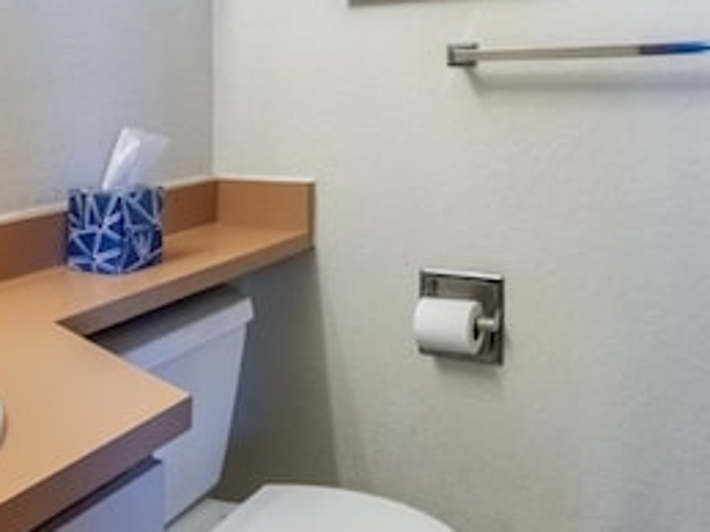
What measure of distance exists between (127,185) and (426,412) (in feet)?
2.36

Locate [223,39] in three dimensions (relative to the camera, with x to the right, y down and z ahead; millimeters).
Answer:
(-282, -485, 1681)

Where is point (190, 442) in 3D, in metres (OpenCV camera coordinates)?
(-0.27, 0.28, 1.34)

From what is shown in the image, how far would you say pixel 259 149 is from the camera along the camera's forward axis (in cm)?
169

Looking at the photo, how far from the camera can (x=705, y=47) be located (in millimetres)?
1269

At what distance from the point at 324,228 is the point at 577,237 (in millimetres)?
483

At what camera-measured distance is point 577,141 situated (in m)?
1.43

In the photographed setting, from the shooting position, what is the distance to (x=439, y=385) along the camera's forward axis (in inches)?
63.4

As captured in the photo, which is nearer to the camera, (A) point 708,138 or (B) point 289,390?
(A) point 708,138

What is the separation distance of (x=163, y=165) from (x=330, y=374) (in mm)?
539

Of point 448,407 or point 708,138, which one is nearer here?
point 708,138

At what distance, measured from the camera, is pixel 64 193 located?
1351 millimetres

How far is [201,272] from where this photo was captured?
1.31 meters

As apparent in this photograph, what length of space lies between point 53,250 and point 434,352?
0.70 m

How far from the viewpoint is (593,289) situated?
146 centimetres

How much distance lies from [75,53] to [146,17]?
0.21m

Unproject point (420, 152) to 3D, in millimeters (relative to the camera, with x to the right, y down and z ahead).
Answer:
(120, -219, 1544)

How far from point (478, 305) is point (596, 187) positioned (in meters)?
0.29

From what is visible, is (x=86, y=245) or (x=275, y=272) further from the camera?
(x=275, y=272)

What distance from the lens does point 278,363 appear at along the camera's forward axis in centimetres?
174

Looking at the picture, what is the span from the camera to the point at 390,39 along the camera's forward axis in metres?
1.53
